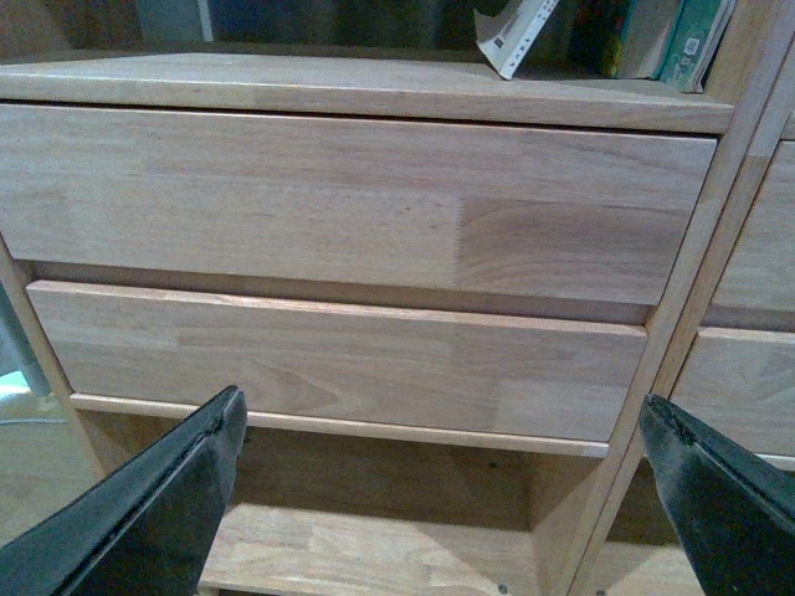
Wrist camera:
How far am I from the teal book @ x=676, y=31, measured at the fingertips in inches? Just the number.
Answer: 16.4
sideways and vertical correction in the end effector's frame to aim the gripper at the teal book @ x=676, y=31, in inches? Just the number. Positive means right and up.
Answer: 8.2, 2.5
